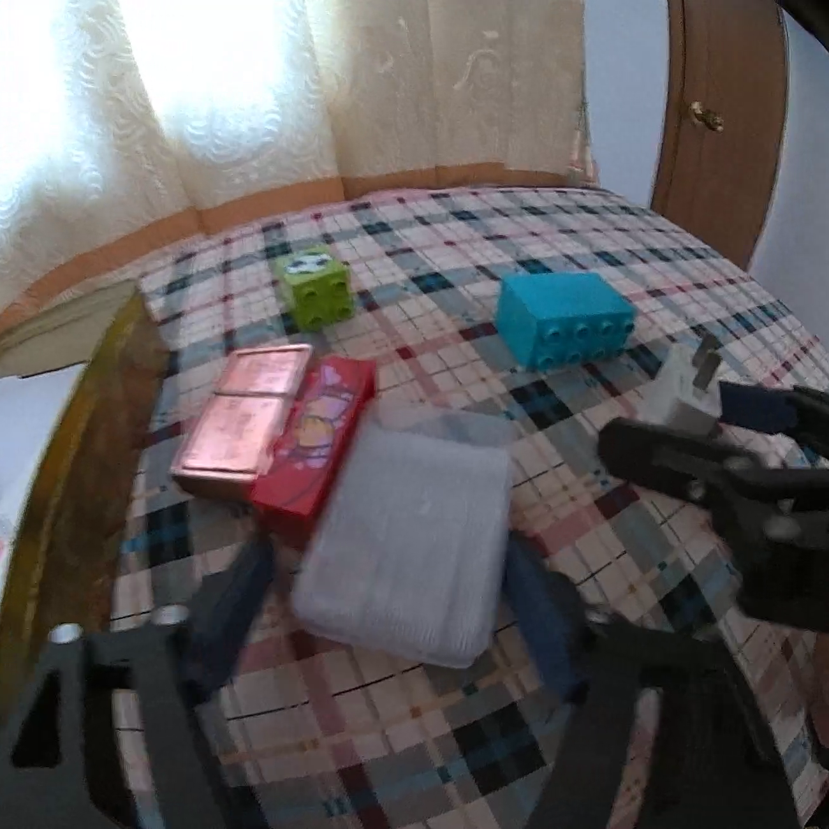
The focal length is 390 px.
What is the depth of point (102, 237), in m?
0.266
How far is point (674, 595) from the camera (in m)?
0.103
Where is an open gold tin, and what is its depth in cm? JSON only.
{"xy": [71, 447], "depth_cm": 10.4}
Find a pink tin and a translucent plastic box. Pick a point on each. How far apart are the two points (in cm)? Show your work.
Pink tin: pixel (243, 421), depth ≈ 14.1 cm
Translucent plastic box: pixel (409, 542), depth ≈ 10.2 cm
Gap in the image plane ≈ 6.9 cm
Depth gap = 14.1 − 10.2 = 3.9 cm
Straight-line distance = √(gap in the image plane² + depth gap²) = √(6.9² + 3.9²) = 7.9 cm
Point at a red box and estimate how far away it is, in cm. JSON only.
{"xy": [319, 447], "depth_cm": 11.5}
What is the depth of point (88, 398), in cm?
11.6
